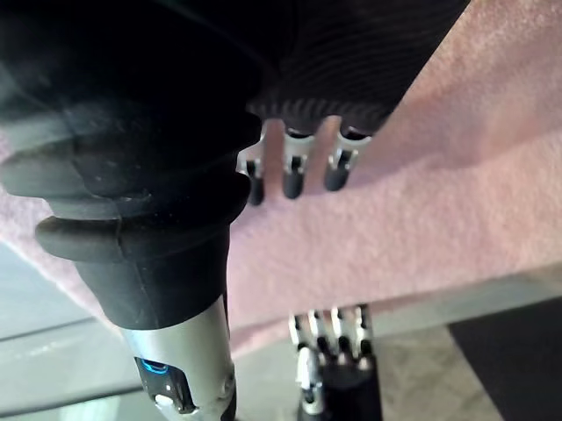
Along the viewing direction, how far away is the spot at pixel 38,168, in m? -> 0.046 m.
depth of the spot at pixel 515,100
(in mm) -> 186 mm.
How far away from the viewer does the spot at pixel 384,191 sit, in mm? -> 237 mm.
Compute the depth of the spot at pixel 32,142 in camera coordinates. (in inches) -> 1.7 in.
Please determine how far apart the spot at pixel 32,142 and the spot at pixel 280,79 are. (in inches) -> 2.1 in.
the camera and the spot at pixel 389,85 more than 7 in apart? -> No.
